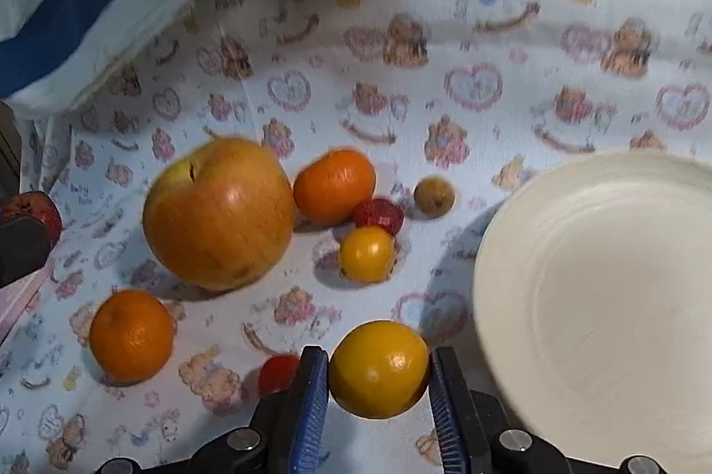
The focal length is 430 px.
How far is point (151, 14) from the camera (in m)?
0.203
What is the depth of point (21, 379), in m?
0.229
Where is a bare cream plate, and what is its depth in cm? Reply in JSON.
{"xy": [664, 322], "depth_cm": 15.8}
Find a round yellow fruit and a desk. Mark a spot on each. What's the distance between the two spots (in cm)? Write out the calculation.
Round yellow fruit: at (379, 369), depth ≈ 10.8 cm
Desk: at (518, 58), depth ≈ 22.0 cm
Offset in the image plane ≈ 16.2 cm
Depth offset = 22.0 − 10.8 = 11.2 cm
Total distance = √(offset in the image plane² + depth offset²) = √(16.2² + 11.2²) = 19.7 cm
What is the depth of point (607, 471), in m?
0.069
